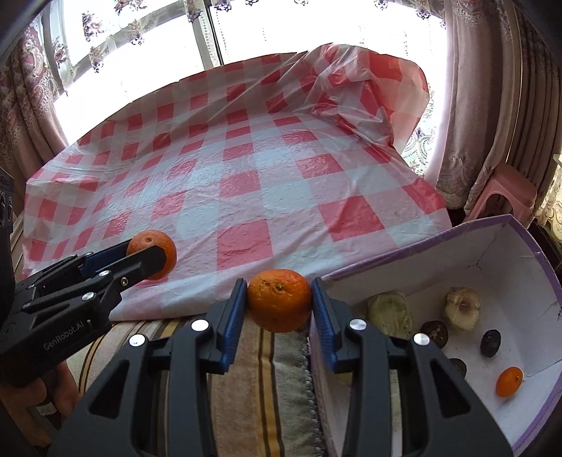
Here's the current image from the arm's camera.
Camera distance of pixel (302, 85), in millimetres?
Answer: 437 mm
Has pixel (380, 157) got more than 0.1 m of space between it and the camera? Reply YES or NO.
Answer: YES
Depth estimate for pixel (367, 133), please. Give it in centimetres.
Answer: 30.1 cm
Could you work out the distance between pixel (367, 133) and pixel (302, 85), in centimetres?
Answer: 25.3 cm
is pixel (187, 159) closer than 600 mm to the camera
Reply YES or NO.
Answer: YES
